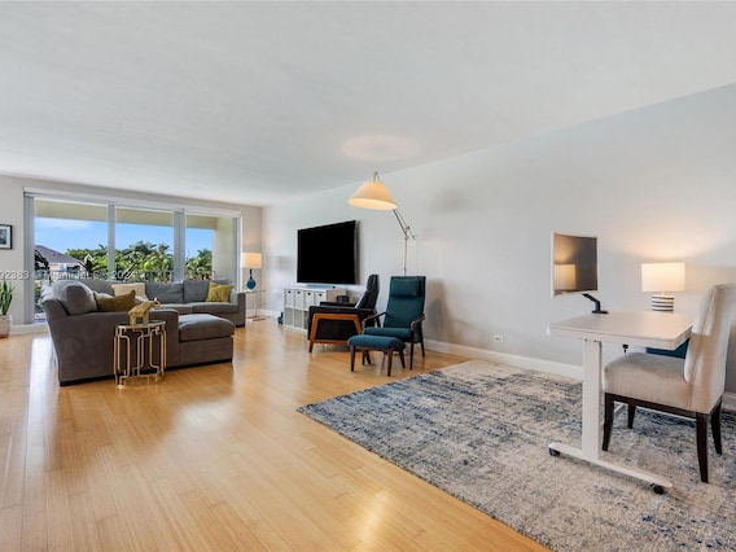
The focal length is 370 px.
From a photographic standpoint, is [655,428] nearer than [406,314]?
Yes

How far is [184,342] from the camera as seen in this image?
4126 millimetres

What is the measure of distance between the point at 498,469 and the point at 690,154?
2992 mm

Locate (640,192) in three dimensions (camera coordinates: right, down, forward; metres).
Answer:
(2.44, -0.74, 3.19)

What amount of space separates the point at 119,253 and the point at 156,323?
420cm

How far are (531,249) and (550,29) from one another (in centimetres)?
224

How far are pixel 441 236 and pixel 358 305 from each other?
4.74ft

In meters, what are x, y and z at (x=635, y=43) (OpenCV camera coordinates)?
(1.68, -1.46, 2.24)

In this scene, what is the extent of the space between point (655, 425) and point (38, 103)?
217 inches

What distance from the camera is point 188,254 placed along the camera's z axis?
7.86 m

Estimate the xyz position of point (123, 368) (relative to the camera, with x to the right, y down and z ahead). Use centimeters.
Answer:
(-235, 89, 370)

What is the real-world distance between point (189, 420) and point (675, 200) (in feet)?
13.9

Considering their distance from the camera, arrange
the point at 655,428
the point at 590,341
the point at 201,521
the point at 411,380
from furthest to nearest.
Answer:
1. the point at 411,380
2. the point at 655,428
3. the point at 590,341
4. the point at 201,521

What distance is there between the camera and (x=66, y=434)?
2502 mm

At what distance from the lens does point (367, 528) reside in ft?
5.16

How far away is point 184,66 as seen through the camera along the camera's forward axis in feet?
8.71

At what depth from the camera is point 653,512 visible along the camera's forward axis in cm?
161

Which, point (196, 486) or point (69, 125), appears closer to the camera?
point (196, 486)

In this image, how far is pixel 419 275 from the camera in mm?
5151

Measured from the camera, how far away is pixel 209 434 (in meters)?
2.49

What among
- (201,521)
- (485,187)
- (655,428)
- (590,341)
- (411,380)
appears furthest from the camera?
(485,187)

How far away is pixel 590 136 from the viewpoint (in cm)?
350

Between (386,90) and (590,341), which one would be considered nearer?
(590,341)
